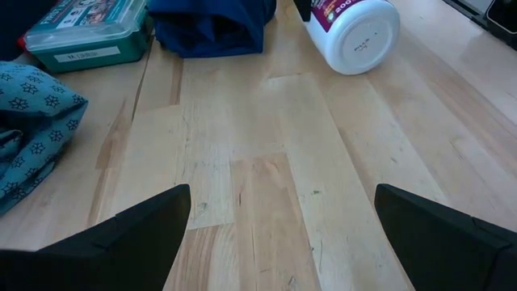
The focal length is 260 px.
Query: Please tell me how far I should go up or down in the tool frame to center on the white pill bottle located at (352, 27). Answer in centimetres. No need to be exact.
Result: It's 7 cm up.
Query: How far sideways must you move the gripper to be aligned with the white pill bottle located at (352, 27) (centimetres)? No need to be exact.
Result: Something like 6 cm right.
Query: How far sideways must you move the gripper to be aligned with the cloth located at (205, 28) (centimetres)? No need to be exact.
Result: Something like 7 cm left.
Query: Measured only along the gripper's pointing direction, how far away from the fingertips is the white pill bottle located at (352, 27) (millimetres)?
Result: 127 mm.
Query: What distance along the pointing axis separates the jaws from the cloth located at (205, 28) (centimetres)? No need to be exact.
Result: 21 cm more.
